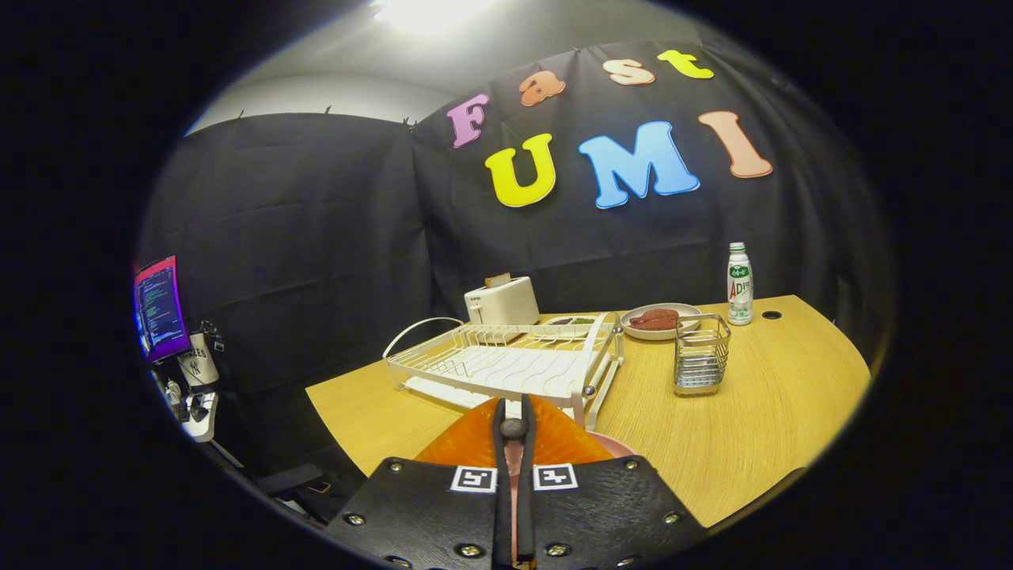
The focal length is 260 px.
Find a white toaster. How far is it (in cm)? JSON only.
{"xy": [501, 305], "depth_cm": 65.4}
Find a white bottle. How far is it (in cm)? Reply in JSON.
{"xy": [737, 283], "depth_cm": 39.0}
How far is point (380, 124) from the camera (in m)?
0.940
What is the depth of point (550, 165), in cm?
80.5
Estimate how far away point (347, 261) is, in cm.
89.0
